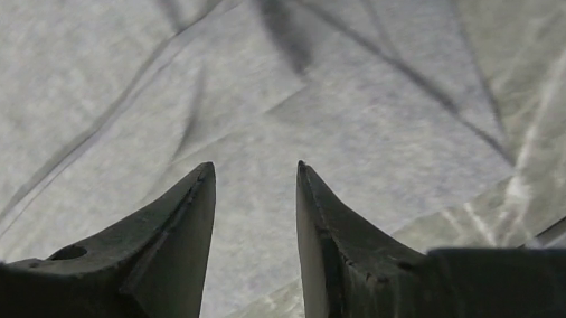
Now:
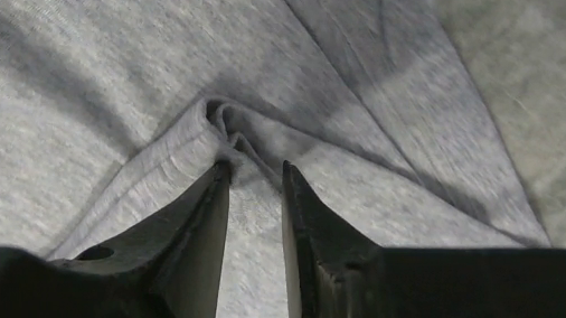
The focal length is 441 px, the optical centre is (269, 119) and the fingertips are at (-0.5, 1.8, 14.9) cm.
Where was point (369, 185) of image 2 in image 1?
[363, 68]
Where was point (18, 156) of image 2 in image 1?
[85, 32]
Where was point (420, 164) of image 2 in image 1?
[403, 54]
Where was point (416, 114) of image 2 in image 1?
[400, 8]
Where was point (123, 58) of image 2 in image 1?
out of view
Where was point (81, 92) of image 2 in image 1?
out of view
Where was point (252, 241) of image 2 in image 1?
[265, 117]
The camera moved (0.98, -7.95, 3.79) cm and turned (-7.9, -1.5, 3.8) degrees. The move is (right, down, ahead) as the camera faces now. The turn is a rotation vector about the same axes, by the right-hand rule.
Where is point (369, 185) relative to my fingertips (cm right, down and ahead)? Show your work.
Match in image 1: (363, 68)
Lens distortion: small
With the camera's turn undone = (363, 68) rotated by (7.9, 1.5, -3.8) degrees = (372, -2)
Shift in y = -2 - 185 = -187 px
Pixels from centre = -2 - 119 = -121 px
Depth = (focal length * move down - pixels from centre * move ahead) / shift = (441 * (-7.95) - (-121) * 3.79) / (-187) = (-3505.95 - (-458.59)) / (-187) = -3047.36 / (-187) = 16.3 cm
Right of the camera = (x - centre x) * depth / focal length = (369 - 269) * 16.3 / 441 = 3.7 cm
Down from the camera = (y - centre y) * depth / focal length = (185 - 119) * 16.3 / 441 = 2.4 cm
Offset = (right, down, depth) - fingertips = (3.7, 2.4, 16.3) - (-0.5, 1.8, 14.9) = (4.2, 0.6, 1.4) cm
Would the fingertips close on that exact spot? maybe
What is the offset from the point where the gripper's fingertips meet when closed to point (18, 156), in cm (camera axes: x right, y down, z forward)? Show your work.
Match in image 1: (85, 32)
Lens distortion: small
With the camera's turn undone = (85, 32) rotated by (7.9, 1.5, -3.8) degrees = (85, -19)
Shift in y = -19 - 156 = -175 px
Pixels from centre = -19 - 119 = -138 px
Depth = (focal length * move down - pixels from centre * move ahead) / shift = (441 * (-7.95) - (-138) * 3.79) / (-175) = (-3505.95 - (-523.02)) / (-175) = -2982.93 / (-175) = 17.0 cm
Right of the camera = (x - centre x) * depth / focal length = (18 - 269) * 17.0 / 441 = -9.7 cm
Down from the camera = (y - centre y) * depth / focal length = (156 - 119) * 17.0 / 441 = 1.4 cm
Offset = (right, down, depth) - fingertips = (-9.7, 1.4, 17.0) - (-0.5, 1.8, 14.9) = (-9.2, -0.4, 2.1) cm
Would the fingertips close on that exact spot? no
